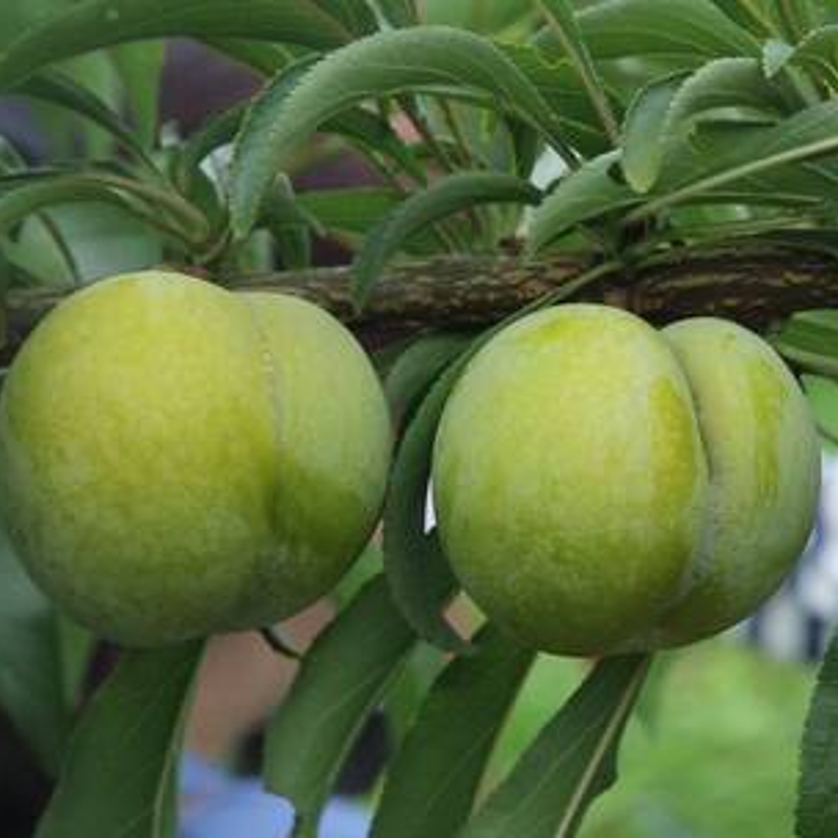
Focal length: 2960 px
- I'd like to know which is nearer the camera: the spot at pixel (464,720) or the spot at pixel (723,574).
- the spot at pixel (723,574)
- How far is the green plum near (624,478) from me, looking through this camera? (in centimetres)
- approx. 37.9 centimetres
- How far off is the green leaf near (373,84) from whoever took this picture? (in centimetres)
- approx. 39.6 centimetres
